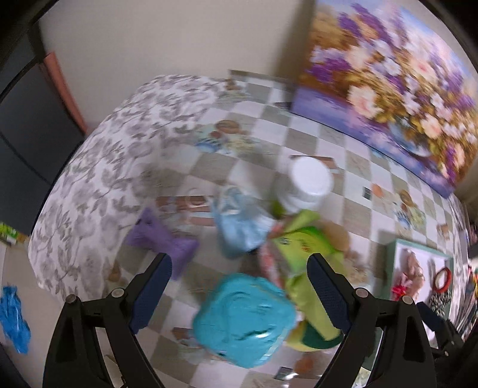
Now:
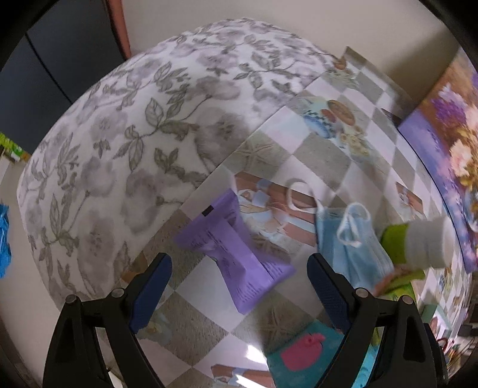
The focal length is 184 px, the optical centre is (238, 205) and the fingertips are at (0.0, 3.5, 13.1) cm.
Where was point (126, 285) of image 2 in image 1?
[122, 285]
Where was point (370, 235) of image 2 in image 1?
[247, 203]
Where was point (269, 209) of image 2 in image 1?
[178, 212]
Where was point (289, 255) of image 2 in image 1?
[196, 236]
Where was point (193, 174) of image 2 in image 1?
[133, 207]
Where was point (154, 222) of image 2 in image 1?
[119, 240]
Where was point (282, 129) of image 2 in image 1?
[180, 160]
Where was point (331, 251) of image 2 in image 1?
[221, 224]
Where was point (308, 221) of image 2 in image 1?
[205, 211]
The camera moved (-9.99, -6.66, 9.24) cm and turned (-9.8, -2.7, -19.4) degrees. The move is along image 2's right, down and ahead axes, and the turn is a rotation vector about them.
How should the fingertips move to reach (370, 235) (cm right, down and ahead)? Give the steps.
Same point in image 1: (247, 203)
Lens distortion: too large to triangulate
Depth by eye ≈ 14.4 cm
Right of the camera ≈ 13.0 cm
Down from the camera ≈ 2.9 cm
From the fingertips = (right, down, depth) − fingertips = (13.0, 2.9, 14.4) − (0.0, 3.5, 13.1) = (13.0, -0.6, 1.3) cm
Between the fingers? no
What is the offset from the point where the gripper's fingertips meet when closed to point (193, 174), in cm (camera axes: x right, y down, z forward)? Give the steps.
Same point in image 1: (133, 207)
Lens distortion: too large to triangulate
Depth by eye ≈ 17.7 cm
Right of the camera = (x − centre x) × depth ÷ focal length = (193 − 238) × 17.7 ÷ 184 = -4.3 cm
Down from the camera = (y − centre y) × depth ÷ focal length = (174 − 205) × 17.7 ÷ 184 = -3.0 cm
From the fingertips = (right, down, depth) − fingertips = (-4.3, -3.0, 17.7) − (0.0, 3.5, 13.1) = (-4.3, -6.5, 4.6) cm
Between the fingers? no
